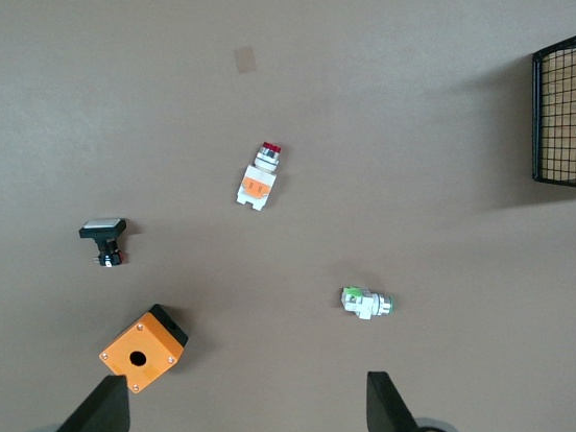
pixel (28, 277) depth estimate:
54.5 cm
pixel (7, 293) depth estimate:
54.9 cm
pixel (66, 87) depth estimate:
50.1 cm
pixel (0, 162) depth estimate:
51.7 cm
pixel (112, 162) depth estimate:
51.7 cm
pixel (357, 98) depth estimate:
50.4 cm
